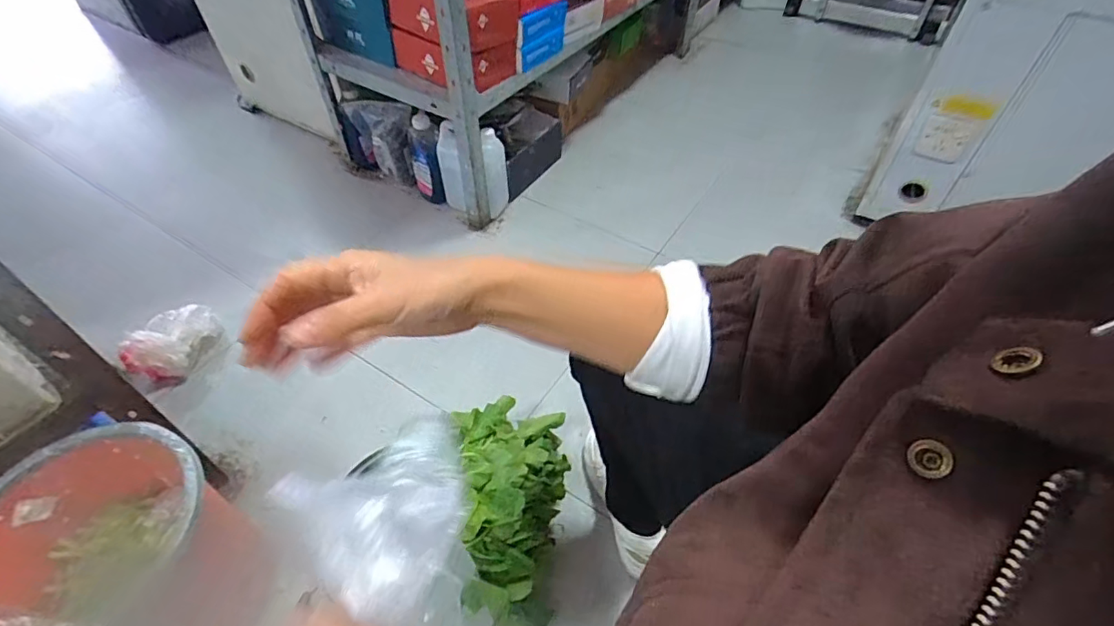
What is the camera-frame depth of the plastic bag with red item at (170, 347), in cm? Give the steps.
Edge pixels: (128, 375), (217, 317)
Actual span parallel to the image plane ≈ 20.3 cm
Apparent span = sqrt((217 - 128)^2 + (375 - 317)^2) = 106 px
Focal length ≈ 530 px
Distance = focal length * actual span / apparent span = 530 * 20.3 / 106 = 101.5 cm
